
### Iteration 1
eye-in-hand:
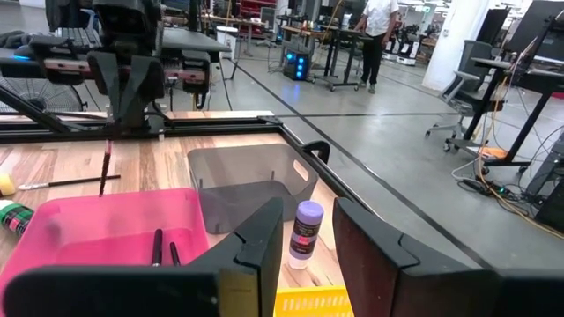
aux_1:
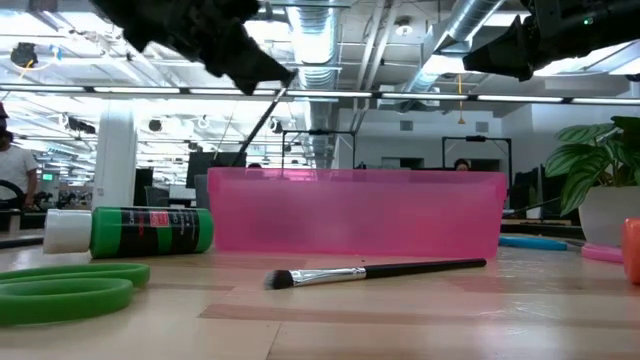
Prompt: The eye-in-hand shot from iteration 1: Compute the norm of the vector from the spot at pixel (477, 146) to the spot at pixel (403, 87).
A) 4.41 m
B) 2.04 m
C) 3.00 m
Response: C


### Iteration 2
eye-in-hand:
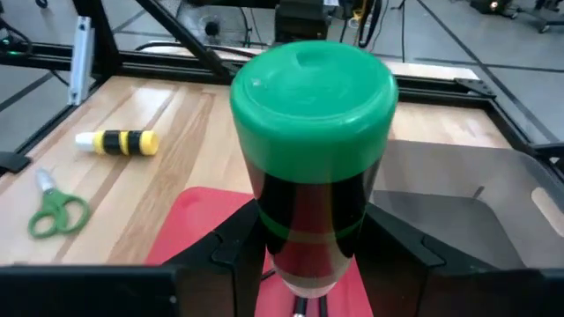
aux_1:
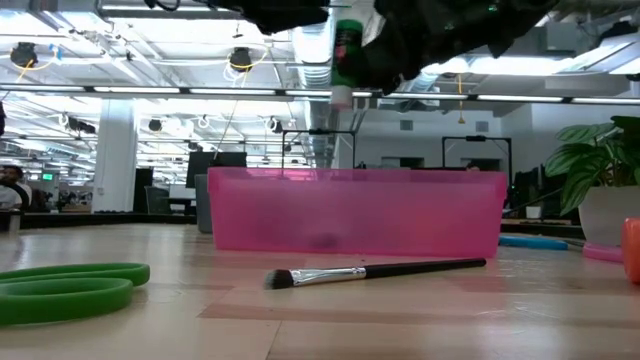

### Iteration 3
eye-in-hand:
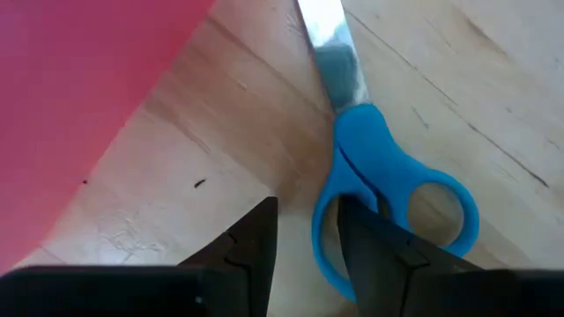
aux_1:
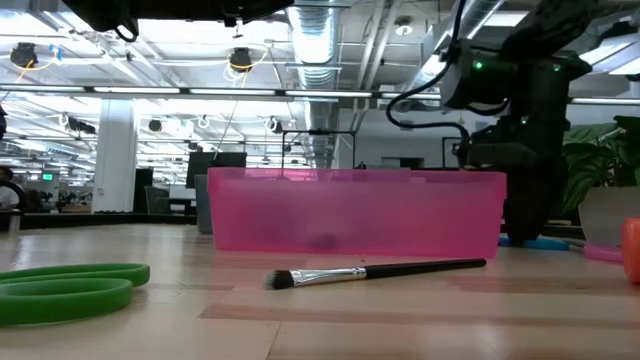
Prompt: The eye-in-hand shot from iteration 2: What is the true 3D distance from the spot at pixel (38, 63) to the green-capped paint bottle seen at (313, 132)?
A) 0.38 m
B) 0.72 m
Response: B

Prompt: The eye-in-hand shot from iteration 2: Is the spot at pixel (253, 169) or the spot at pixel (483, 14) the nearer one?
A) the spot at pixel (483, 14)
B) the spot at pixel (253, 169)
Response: B

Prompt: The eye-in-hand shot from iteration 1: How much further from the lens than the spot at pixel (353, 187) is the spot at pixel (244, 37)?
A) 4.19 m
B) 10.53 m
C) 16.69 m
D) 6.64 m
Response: A

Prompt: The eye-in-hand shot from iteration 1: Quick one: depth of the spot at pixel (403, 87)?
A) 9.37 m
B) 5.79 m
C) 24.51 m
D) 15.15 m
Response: B

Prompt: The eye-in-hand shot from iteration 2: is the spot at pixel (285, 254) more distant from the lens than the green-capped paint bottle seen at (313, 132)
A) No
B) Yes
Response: B

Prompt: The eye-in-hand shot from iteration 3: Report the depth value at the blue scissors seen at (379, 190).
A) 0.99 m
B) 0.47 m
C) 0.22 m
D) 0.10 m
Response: D

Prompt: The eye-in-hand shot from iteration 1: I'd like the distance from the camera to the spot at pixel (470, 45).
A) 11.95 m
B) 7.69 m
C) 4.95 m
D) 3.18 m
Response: D

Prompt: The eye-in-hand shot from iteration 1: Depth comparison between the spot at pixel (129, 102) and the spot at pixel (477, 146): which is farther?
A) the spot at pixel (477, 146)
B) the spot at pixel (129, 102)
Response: A

